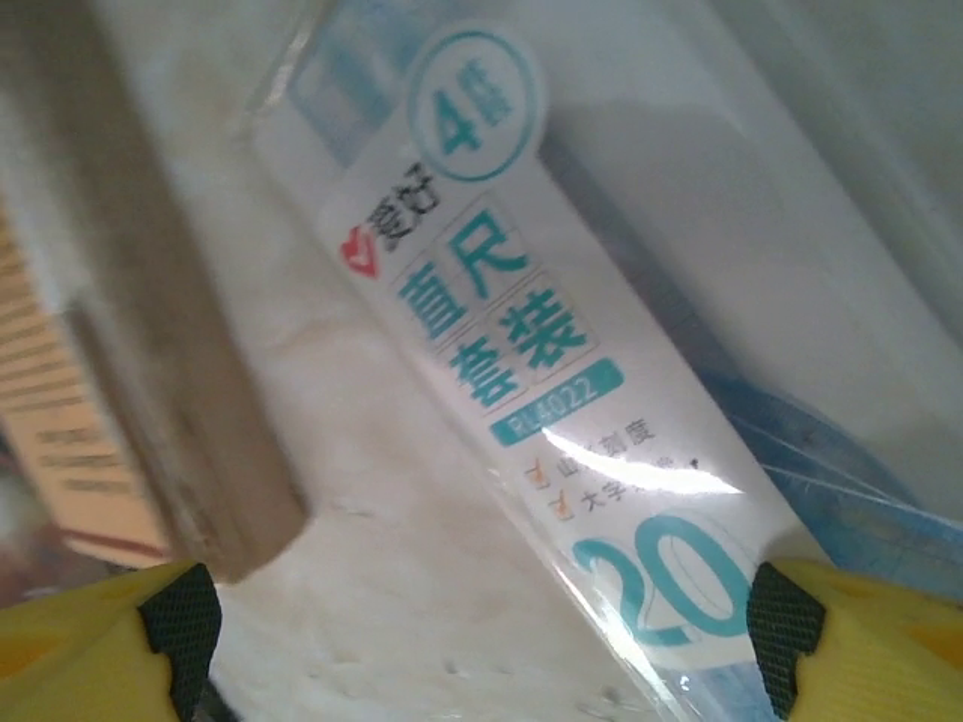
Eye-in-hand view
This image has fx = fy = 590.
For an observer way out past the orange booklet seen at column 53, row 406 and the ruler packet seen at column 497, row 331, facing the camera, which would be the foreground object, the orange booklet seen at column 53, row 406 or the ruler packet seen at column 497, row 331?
the orange booklet
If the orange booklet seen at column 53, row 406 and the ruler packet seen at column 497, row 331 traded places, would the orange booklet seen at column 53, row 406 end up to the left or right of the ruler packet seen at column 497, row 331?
right
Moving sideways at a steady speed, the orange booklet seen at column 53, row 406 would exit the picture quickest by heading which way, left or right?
left
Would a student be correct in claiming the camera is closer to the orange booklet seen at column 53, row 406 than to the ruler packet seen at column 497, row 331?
no
